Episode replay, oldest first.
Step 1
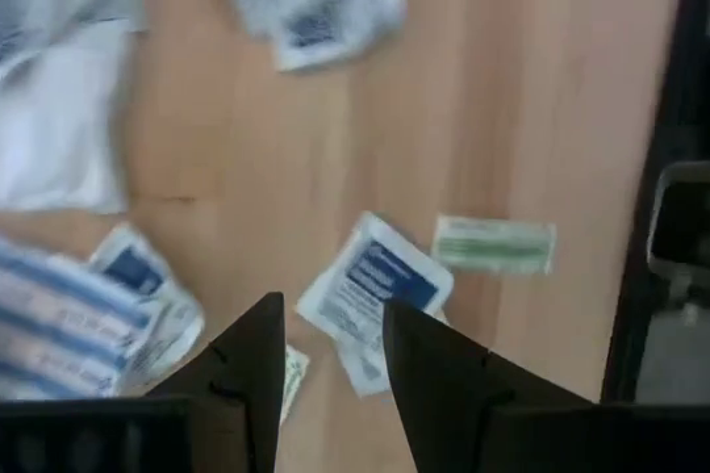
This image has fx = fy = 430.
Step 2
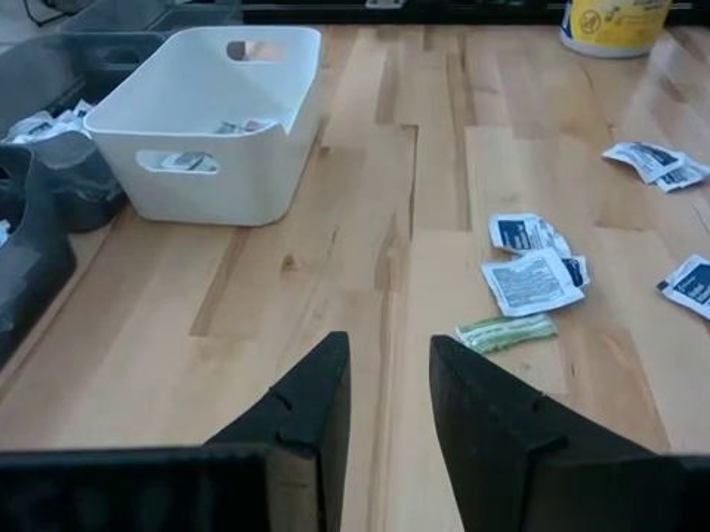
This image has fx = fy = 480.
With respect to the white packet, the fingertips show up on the left side of the frame.
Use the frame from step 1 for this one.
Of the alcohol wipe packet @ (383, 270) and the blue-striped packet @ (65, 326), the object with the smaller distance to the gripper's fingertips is the alcohol wipe packet.
